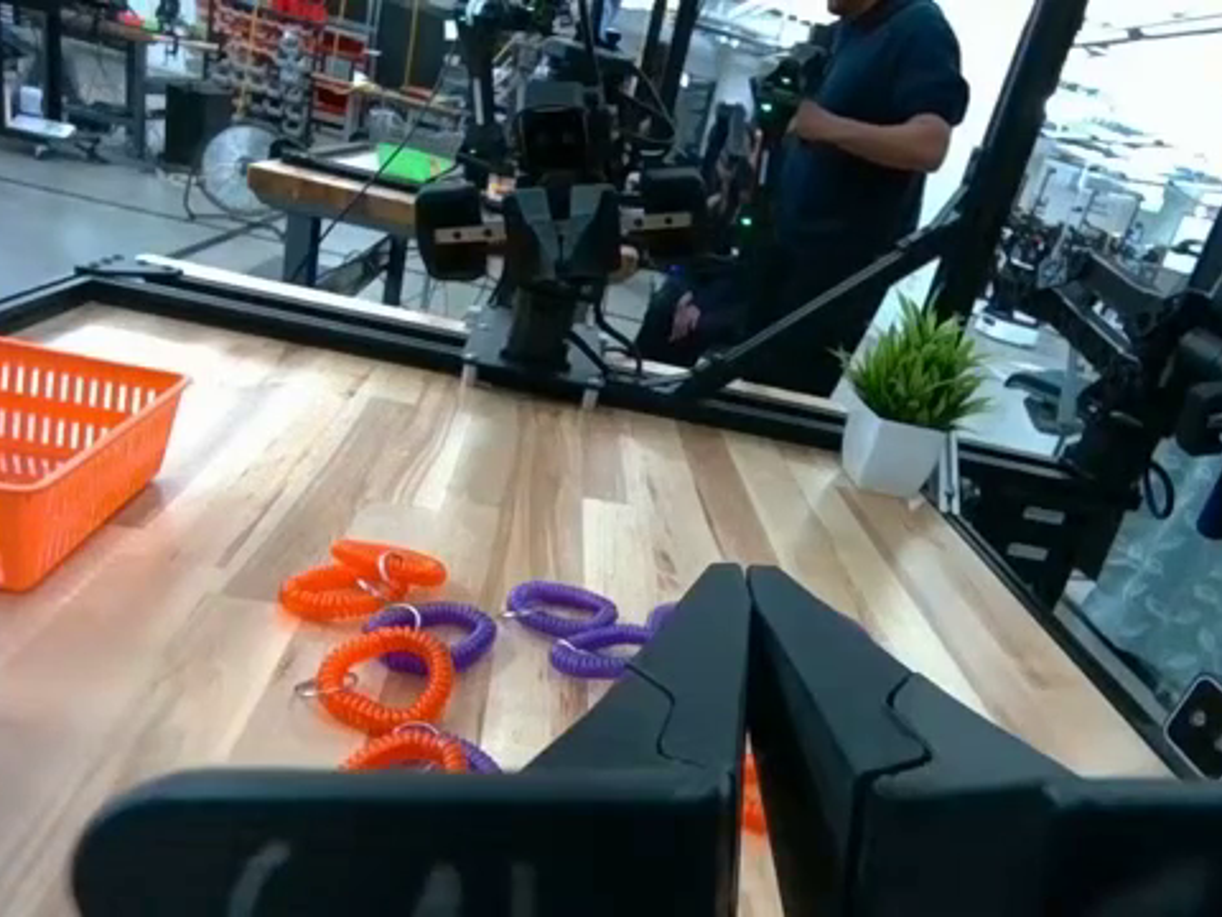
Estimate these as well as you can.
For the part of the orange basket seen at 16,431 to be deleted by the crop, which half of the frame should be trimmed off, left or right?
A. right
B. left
B
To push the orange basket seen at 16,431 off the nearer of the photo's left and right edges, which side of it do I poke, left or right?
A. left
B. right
B
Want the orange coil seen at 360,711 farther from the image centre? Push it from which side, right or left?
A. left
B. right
B
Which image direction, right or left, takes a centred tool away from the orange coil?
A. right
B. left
A
